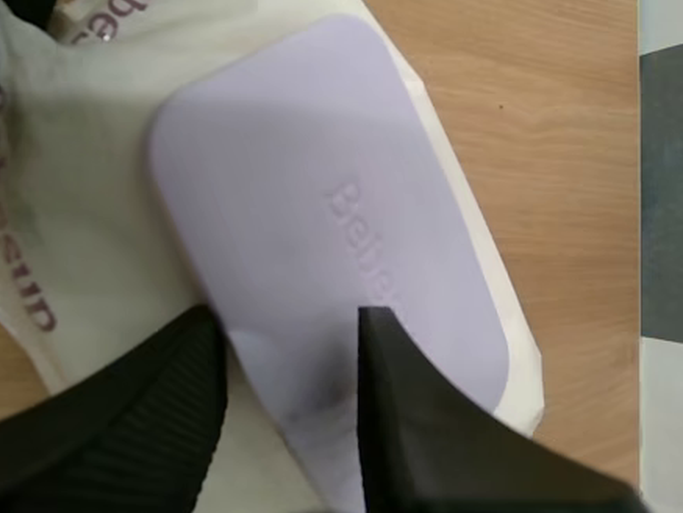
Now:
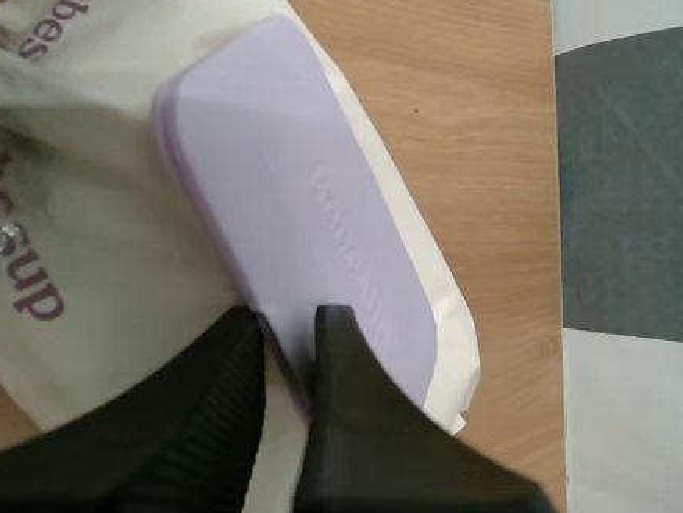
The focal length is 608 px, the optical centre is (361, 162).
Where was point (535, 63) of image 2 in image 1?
[620, 62]
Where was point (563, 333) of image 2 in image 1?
[641, 342]
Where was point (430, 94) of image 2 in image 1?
[515, 90]
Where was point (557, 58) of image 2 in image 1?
[642, 58]
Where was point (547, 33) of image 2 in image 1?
[633, 32]
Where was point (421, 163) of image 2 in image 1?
[504, 160]
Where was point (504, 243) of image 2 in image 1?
[584, 245]
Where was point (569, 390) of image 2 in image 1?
[646, 401]
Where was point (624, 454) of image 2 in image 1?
out of view
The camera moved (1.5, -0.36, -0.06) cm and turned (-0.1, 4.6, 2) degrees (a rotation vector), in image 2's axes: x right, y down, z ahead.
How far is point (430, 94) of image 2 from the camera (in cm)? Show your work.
In image 1: (515, 90)
Lens distortion: small
Corrected for the turn = (515, 90) rotated by (0.1, -4.6, -2) degrees = (461, 86)
Disparity in x = 461 − 430 = 31 px
Pixels from centre = 461 − 361 = 100 px
Depth = (focal length × move right − pixels from centre × move ahead) / disparity = (608 × 1.5 − 100 × (-0.06)) / 31 = (912 − (-6)) / 31 = 918 / 31 = 29.6 cm
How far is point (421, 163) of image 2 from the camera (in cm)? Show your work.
In image 1: (504, 160)
Lens distortion: small
Corrected for the turn = (504, 160) rotated by (0.1, -4.6, -2) degrees = (453, 155)
Disparity in x = 453 − 421 = 32 px
Pixels from centre = 453 − 361 = 92 px
Depth = (focal length × move right − pixels from centre × move ahead) / disparity = (608 × 1.5 − 92 × (-0.06)) / 32 = (912 − (-5.52)) / 32 = 917.52 / 32 = 28.7 cm
